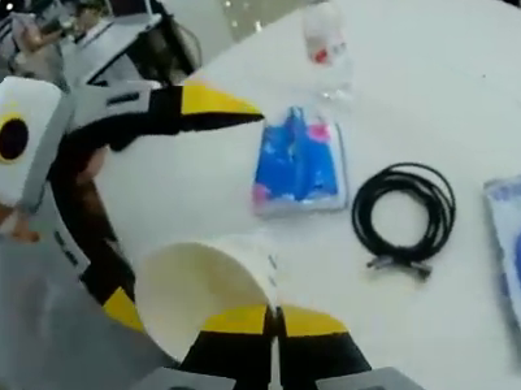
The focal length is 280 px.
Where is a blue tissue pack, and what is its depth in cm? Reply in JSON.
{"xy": [300, 170], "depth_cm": 29.3}
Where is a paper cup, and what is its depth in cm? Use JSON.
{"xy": [191, 281], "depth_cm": 11.9}
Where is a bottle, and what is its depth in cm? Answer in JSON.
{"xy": [326, 47], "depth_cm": 31.7}
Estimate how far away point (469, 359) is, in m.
0.163
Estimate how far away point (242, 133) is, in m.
0.398
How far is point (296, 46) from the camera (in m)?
0.513
